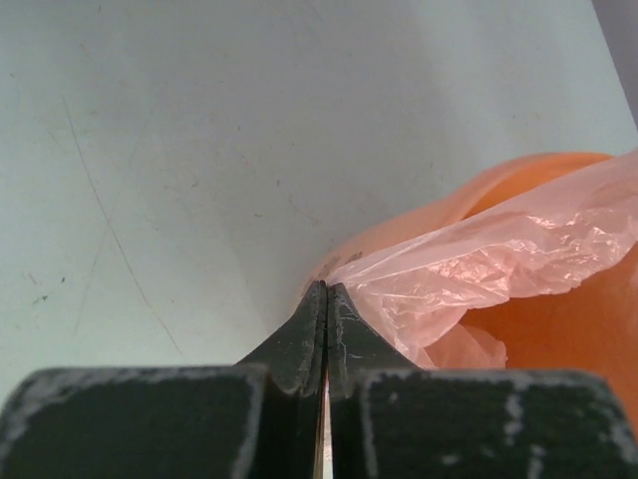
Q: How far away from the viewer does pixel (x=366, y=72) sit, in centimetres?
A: Approx. 45.6cm.
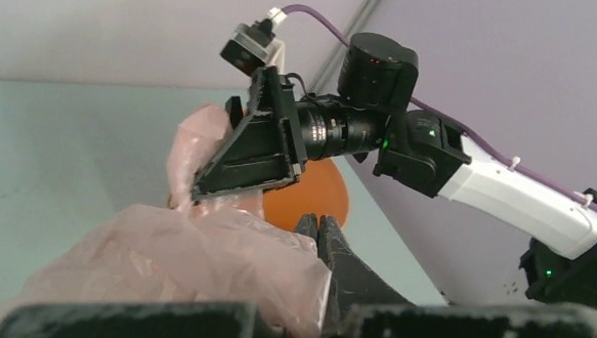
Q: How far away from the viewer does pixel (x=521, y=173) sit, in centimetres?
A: Approx. 45.5cm.
